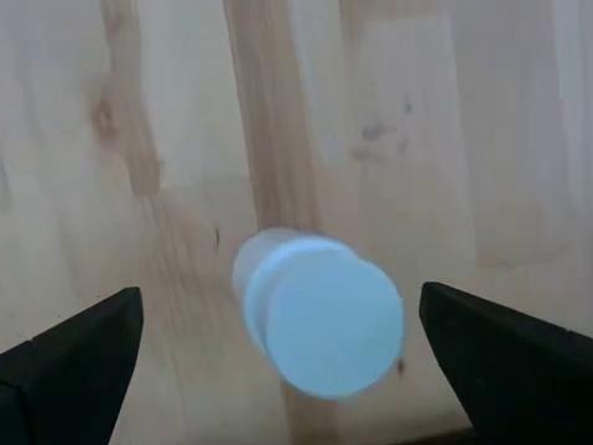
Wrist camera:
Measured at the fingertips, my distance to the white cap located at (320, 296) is 20mm.
